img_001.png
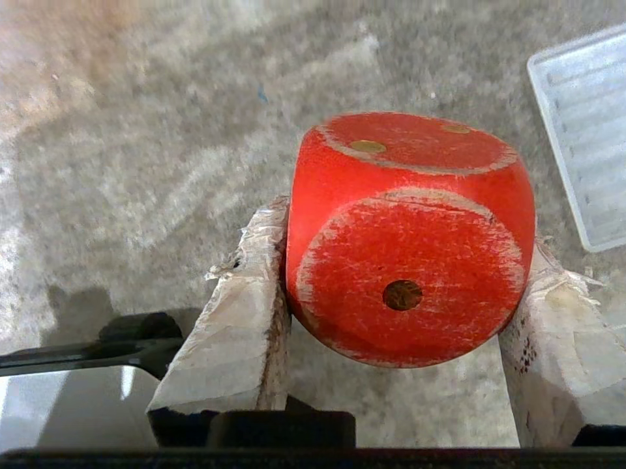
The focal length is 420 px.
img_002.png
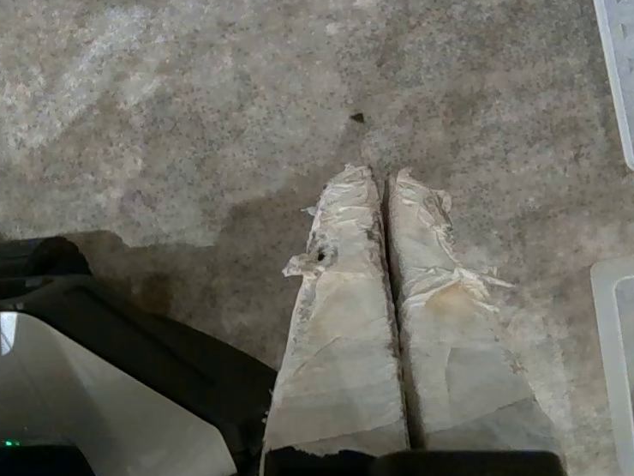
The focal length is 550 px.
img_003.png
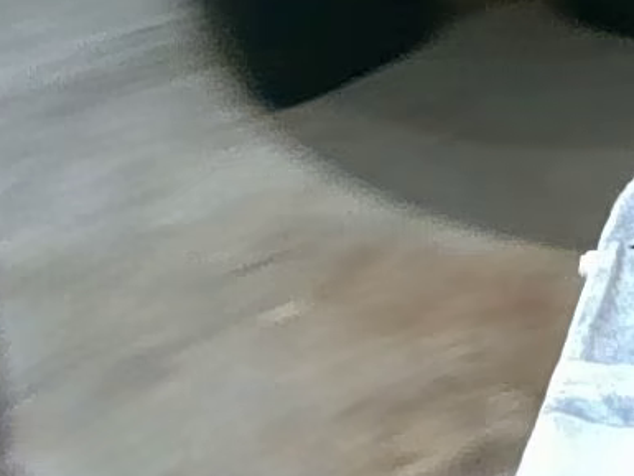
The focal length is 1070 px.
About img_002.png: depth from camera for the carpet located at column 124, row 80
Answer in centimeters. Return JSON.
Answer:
{"estimate_cm": 56.0}
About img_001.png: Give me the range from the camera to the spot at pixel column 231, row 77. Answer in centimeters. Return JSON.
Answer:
{"estimate_cm": 59.9}
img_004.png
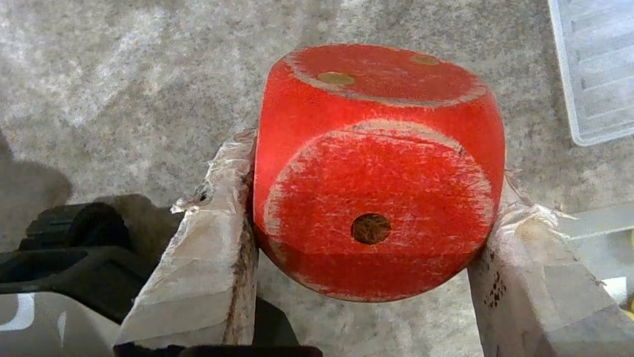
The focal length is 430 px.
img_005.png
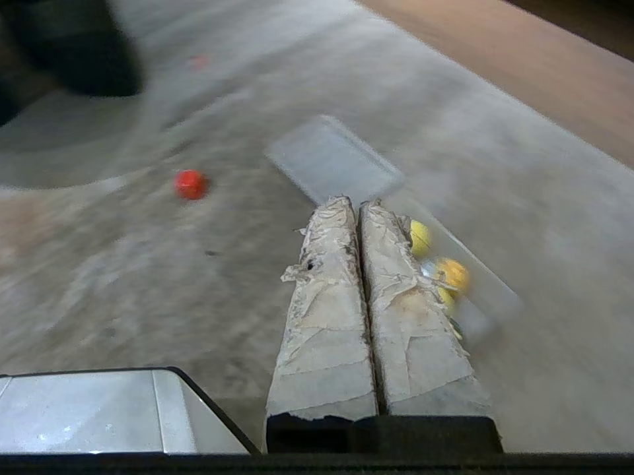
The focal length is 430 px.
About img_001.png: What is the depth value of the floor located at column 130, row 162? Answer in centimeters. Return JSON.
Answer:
{"estimate_cm": 63.2}
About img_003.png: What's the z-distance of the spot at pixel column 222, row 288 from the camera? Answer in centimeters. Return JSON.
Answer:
{"estimate_cm": 101.0}
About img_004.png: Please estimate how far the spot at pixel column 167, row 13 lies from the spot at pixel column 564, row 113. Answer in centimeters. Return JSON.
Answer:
{"estimate_cm": 47.8}
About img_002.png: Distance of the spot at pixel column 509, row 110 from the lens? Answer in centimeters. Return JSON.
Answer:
{"estimate_cm": 53.2}
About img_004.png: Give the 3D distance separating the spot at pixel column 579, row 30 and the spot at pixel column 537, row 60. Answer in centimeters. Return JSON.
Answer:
{"estimate_cm": 5.3}
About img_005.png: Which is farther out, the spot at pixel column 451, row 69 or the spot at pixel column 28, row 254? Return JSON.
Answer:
{"estimate": "spot at pixel column 451, row 69"}
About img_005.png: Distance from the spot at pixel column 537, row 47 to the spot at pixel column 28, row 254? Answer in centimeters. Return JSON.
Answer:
{"estimate_cm": 135.1}
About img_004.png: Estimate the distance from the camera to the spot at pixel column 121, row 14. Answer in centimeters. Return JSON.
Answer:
{"estimate_cm": 49.5}
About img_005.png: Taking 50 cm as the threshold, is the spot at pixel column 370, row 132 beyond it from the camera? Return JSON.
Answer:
{"estimate": true}
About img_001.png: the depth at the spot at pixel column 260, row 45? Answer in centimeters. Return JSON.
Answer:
{"estimate_cm": 59.0}
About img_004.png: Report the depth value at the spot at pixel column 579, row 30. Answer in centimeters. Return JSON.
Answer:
{"estimate_cm": 46.1}
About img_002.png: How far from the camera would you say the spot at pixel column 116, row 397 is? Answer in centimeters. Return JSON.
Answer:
{"estimate_cm": 36.8}
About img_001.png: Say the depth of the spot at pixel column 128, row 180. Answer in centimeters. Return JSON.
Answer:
{"estimate_cm": 63.3}
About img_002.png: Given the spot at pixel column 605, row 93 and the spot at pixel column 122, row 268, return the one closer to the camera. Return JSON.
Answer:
{"estimate": "spot at pixel column 605, row 93"}
